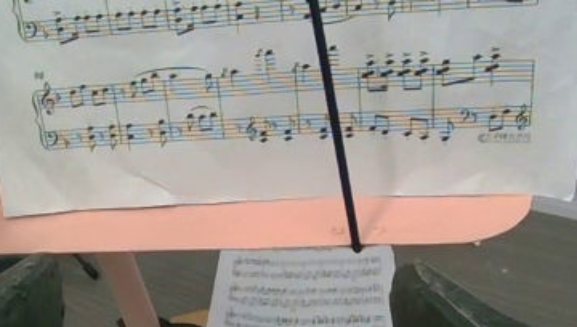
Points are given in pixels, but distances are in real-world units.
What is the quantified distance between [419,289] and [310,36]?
0.124 m

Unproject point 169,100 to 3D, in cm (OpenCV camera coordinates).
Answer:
(-4.3, -2.2, 24.5)

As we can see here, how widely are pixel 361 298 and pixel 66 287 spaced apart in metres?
0.364

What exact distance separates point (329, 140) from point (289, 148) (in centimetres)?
1.4

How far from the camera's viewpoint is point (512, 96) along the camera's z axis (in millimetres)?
233

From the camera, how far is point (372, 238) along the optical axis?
230 mm

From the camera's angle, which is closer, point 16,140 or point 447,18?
point 447,18

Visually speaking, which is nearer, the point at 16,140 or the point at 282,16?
the point at 282,16

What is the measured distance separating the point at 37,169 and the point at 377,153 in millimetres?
126

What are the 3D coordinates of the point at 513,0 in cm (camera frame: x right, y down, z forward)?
(6.9, -5.0, 22.2)

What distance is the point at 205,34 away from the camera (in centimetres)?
23.6

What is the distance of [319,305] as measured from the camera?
78.2 centimetres

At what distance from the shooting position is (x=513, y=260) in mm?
803

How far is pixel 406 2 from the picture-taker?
226 millimetres

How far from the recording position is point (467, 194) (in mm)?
247

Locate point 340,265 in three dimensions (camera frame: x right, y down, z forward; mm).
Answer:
(60, 121, 827)

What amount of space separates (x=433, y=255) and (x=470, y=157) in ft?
1.969

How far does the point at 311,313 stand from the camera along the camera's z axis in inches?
30.50

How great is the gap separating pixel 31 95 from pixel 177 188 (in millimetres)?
63

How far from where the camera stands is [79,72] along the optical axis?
0.797ft
